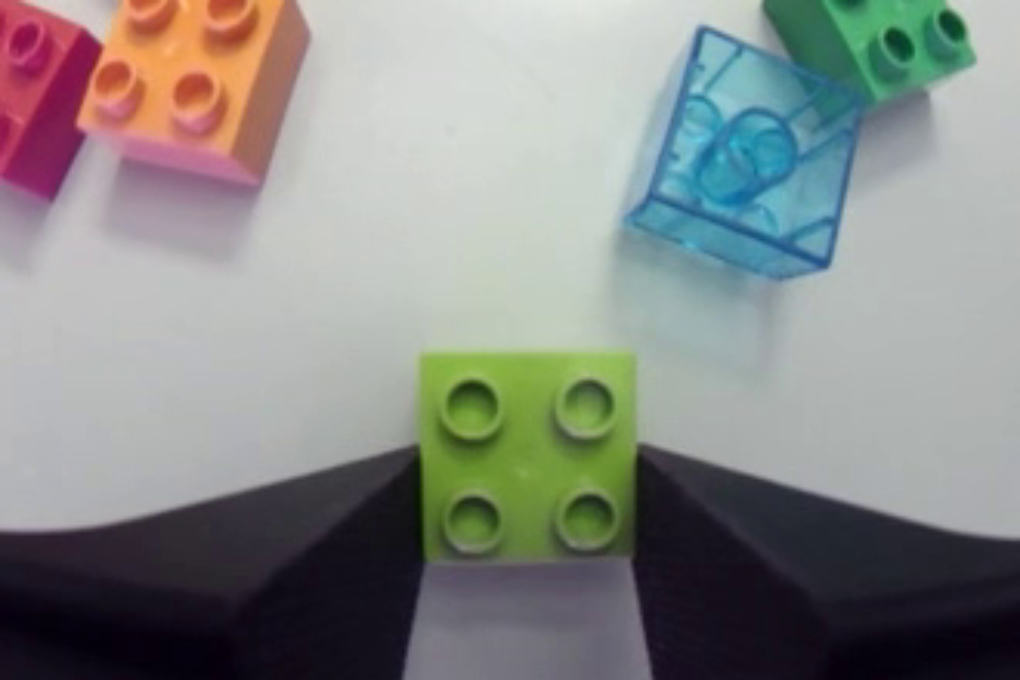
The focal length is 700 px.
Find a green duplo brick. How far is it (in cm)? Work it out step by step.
Position in the image: (527, 415)
Edge pixels: (527, 353), (527, 561)
Size in the image = 561 − 353 = 208 px
True size ≈ 3.0 cm
Depth = focal length × true size / size in the image = 700 × 3.0 / 208 = 10.1 cm
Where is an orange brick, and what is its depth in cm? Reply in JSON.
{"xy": [208, 32], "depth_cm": 10.0}
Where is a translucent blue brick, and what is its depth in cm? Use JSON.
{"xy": [746, 159], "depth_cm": 10.5}
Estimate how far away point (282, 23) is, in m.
0.108
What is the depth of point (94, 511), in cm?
10.9
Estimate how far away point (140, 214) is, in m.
0.117
